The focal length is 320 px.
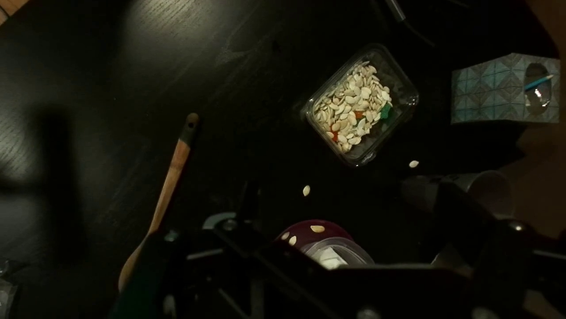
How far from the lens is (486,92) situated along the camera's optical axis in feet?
1.884

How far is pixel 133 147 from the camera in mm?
497

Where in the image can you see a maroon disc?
(337, 231)

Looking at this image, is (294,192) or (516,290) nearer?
(516,290)

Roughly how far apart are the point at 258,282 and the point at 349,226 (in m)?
0.530

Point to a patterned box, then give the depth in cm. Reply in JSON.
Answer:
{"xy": [491, 93], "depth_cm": 56.5}

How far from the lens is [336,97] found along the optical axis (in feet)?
1.807

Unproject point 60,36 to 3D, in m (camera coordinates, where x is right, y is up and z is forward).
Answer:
(-0.323, 0.178, 0.467)

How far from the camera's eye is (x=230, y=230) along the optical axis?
0.112m

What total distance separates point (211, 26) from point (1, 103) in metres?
0.315

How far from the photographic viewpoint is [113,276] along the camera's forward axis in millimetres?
495

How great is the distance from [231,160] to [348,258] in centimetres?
24.9

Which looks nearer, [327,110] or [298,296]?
[298,296]

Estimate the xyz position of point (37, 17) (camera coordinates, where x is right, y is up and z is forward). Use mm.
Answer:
(-350, 202, 459)

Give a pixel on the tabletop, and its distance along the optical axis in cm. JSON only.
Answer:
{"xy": [247, 89], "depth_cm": 54.2}

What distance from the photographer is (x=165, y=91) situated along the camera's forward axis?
0.507 metres

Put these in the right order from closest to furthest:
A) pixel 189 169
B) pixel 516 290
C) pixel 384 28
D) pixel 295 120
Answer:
pixel 516 290 < pixel 189 169 < pixel 295 120 < pixel 384 28

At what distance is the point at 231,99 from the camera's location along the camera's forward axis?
535 mm

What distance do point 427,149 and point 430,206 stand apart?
0.476ft

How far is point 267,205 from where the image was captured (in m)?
0.557

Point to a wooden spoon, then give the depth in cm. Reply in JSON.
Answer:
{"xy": [171, 177], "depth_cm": 50.6}

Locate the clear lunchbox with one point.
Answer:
[359, 250]
